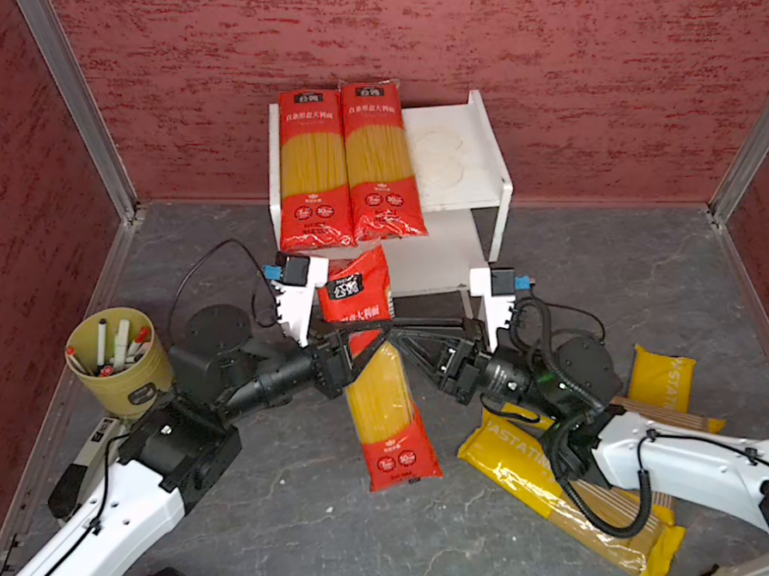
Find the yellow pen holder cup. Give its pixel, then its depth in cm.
(102, 344), 89.7 cm
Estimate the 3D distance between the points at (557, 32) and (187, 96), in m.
0.625
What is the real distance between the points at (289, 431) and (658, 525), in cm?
52.8
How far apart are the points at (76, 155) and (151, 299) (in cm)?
28.3
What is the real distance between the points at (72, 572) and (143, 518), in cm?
5.8
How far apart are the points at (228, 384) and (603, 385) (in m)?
0.353
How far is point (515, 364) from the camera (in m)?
0.654
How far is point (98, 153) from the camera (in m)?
1.142
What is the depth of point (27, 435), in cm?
94.2
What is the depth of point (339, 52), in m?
0.996
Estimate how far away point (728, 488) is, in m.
0.503
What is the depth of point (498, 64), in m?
1.015
